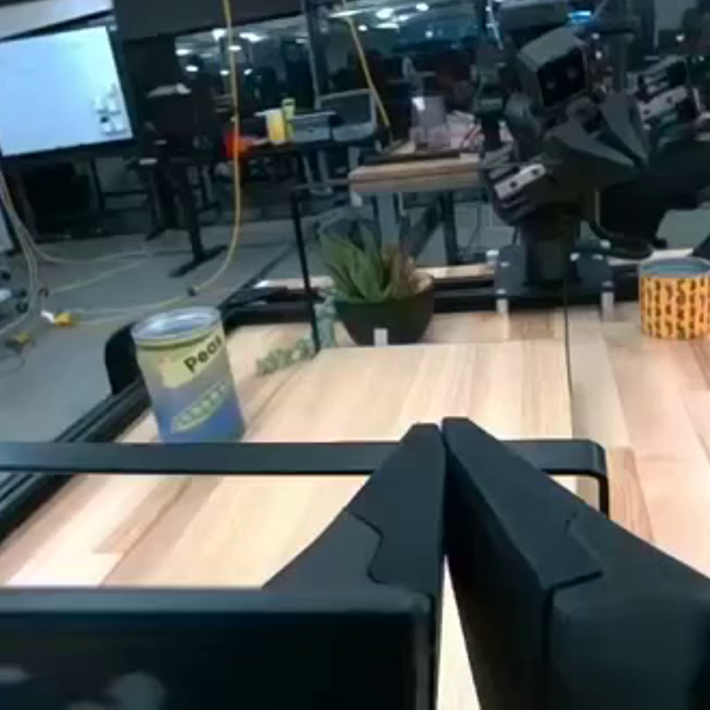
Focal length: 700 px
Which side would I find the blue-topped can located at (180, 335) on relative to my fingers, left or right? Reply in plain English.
To line up with the blue-topped can located at (180, 335), the gripper must shift left.
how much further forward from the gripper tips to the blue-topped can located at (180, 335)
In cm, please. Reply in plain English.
Only counting the approach direction, the blue-topped can located at (180, 335) is forward of the fingertip plane by 39.6cm.
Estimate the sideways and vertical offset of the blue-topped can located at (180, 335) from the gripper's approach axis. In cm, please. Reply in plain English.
To line the gripper up with the blue-topped can located at (180, 335) in its own frame, it should move 15.6cm to the left and 12.9cm down.
